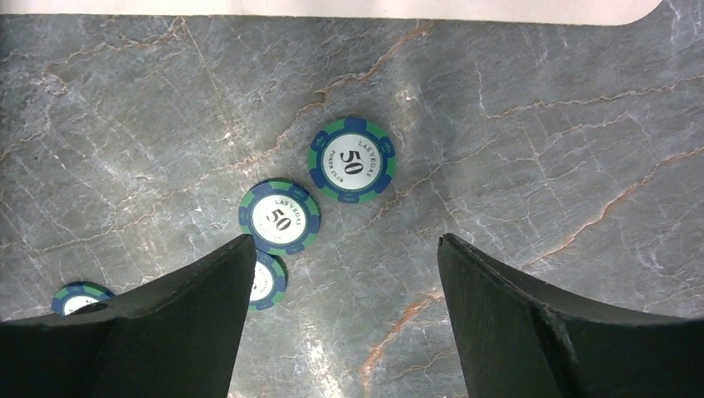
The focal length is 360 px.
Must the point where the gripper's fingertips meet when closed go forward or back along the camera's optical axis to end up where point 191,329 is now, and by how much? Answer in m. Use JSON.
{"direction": "back", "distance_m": 0.061}

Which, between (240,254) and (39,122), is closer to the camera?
(240,254)

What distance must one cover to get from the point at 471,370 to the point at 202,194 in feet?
0.45

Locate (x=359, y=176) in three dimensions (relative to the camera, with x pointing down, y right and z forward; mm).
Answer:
(-11, 4, 165)

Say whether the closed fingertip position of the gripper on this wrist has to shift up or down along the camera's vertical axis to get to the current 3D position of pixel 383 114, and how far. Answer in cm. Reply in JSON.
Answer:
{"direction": "up", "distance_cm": 5.5}

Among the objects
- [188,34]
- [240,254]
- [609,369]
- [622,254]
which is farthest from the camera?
[622,254]

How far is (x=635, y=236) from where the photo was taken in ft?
0.58

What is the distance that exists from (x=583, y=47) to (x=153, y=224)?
211mm

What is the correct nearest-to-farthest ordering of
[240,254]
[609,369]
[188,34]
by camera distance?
[609,369]
[240,254]
[188,34]

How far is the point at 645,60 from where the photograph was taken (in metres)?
0.15

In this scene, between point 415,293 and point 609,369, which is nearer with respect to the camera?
point 609,369

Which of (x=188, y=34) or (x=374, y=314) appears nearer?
(x=188, y=34)

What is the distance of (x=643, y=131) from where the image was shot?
158mm

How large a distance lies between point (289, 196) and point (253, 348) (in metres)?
0.10

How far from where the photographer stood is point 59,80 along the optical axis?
0.15 metres

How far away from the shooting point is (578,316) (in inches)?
2.55

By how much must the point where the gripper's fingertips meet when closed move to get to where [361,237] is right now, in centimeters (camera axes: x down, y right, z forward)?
(0.2, 0.7, 3.1)

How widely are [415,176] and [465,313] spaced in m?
0.07

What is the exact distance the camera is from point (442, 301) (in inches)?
7.63

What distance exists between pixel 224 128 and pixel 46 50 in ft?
0.26

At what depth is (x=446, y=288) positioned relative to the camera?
0.452 ft

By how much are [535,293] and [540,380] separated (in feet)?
0.07

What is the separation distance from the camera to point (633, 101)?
0.502 ft

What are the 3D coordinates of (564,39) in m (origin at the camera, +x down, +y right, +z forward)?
(-0.065, 0.087, 0.144)

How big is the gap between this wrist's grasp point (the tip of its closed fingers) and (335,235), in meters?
0.03

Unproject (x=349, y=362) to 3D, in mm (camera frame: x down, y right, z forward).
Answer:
(96, 0, 212)

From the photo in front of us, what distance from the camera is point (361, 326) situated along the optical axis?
0.20 metres
